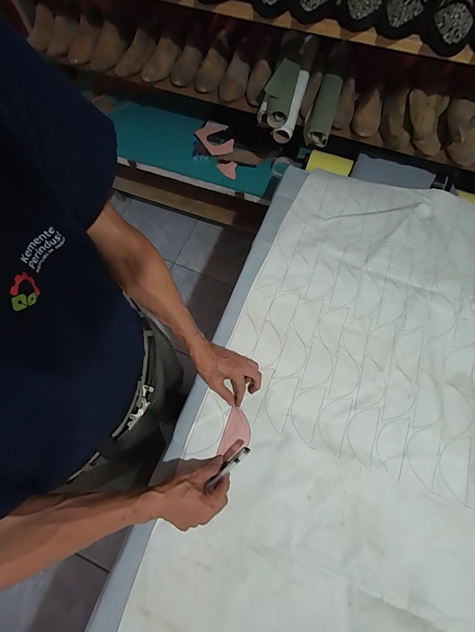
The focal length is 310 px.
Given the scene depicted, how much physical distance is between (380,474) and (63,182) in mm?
713

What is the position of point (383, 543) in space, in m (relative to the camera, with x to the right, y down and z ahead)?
(0.250, 0.391, 0.592)

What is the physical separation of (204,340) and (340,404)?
31.2 cm

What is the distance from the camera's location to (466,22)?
55.8 cm

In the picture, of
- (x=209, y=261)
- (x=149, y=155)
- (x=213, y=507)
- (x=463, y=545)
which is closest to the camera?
(x=213, y=507)

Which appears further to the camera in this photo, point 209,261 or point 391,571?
point 209,261

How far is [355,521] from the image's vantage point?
59.5 centimetres

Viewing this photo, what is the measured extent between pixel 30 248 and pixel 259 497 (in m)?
0.563

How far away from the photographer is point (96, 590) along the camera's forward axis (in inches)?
44.94

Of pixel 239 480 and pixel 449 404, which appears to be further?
pixel 449 404

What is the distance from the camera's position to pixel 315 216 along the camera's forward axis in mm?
803

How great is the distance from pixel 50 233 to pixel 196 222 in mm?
1411

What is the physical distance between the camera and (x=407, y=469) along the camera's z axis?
24.87 inches

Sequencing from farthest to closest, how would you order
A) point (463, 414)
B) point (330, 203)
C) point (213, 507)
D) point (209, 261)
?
point (209, 261) > point (330, 203) > point (463, 414) > point (213, 507)

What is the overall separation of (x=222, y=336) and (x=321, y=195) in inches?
19.02

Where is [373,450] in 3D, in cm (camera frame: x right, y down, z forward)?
(26.1, 25.4, 63.8)

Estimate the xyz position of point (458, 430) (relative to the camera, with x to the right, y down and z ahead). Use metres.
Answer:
(0.430, 0.219, 0.651)

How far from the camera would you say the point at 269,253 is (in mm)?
746

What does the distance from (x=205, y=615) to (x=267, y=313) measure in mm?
525

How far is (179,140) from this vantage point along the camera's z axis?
3.516 ft

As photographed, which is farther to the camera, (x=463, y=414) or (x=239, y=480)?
(x=463, y=414)

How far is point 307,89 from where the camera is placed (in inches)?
32.62

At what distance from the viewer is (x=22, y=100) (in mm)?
275
